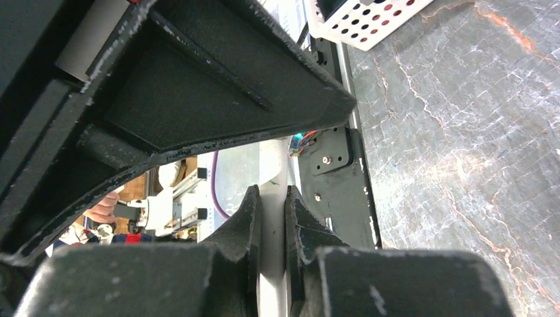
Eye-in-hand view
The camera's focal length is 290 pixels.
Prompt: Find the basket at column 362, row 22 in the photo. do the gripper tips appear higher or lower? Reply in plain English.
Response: The gripper tips are lower in the photo.

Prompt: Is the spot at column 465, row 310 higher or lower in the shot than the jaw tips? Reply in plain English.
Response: In the shot, the spot at column 465, row 310 appears lower than the jaw tips.

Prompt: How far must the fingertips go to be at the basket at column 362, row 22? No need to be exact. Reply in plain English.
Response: I'd put it at 23 cm.

